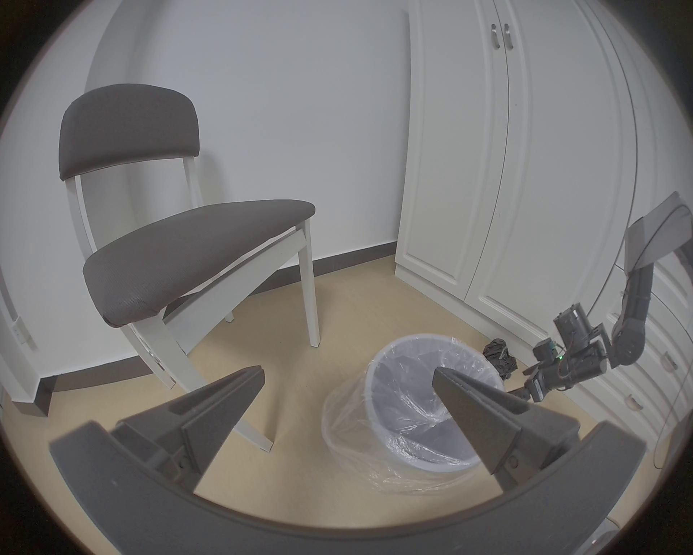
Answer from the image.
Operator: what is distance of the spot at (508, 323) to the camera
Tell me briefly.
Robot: It's about 510 millimeters away.
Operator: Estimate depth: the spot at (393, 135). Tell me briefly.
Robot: It's about 814 millimeters away.
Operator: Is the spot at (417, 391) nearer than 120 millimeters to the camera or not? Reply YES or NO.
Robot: NO
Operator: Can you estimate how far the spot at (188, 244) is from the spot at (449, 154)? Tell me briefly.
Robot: About 765 millimeters, straight-line.
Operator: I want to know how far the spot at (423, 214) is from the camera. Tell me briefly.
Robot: 715 millimeters.
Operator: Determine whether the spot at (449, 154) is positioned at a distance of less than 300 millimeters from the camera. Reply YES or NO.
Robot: NO
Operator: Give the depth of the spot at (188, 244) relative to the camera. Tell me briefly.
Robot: The spot at (188, 244) sits about 163 millimeters away.
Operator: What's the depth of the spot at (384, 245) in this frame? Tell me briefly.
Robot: About 1139 millimeters from the camera.
